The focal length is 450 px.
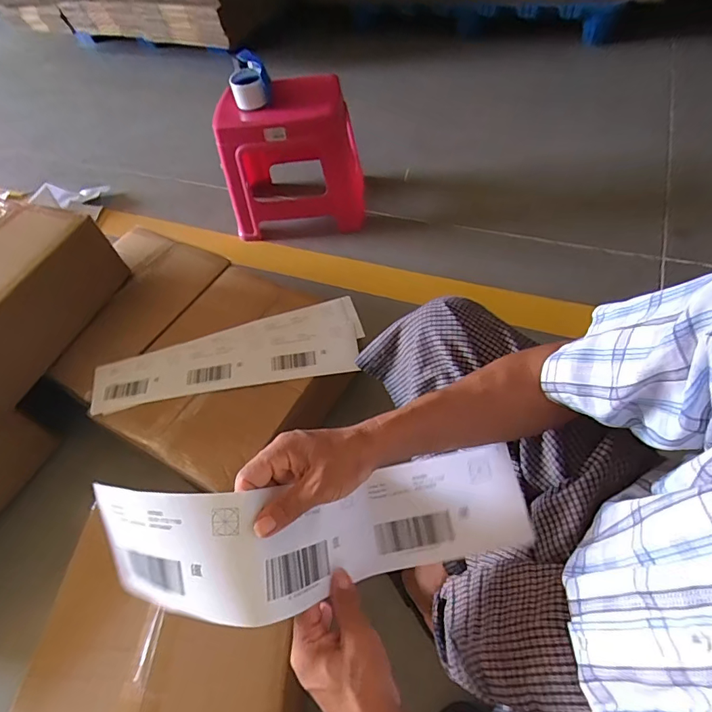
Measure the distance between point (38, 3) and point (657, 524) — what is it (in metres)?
2.416

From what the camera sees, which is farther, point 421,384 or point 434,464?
point 421,384

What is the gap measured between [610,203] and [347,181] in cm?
68.4

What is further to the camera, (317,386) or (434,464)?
(317,386)

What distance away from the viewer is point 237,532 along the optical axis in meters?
0.346

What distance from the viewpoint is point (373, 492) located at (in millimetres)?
476

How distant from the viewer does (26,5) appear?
66.27 inches

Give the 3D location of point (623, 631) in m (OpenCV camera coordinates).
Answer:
(0.169, 0.174, 0.281)

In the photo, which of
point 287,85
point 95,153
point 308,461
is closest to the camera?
point 308,461

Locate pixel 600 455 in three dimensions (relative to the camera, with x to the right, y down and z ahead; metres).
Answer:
(0.250, 0.102, 0.456)

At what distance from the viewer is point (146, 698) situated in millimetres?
518

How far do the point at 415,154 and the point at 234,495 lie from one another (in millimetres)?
1194

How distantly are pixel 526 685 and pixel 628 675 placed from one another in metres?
0.108

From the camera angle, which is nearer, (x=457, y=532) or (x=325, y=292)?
(x=457, y=532)

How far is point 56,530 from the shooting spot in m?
0.870

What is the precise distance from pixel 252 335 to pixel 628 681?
2.237 ft

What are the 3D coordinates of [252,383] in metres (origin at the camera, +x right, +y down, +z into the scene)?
(-0.178, 0.047, 0.761)

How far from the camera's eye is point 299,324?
81.0 cm

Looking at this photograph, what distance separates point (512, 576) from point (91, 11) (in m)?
2.205

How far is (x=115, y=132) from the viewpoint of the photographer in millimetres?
1643

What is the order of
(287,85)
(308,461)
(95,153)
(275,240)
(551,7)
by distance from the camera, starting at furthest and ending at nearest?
(95,153), (551,7), (275,240), (287,85), (308,461)

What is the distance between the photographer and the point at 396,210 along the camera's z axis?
1.303 metres

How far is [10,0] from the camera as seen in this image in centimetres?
167.5
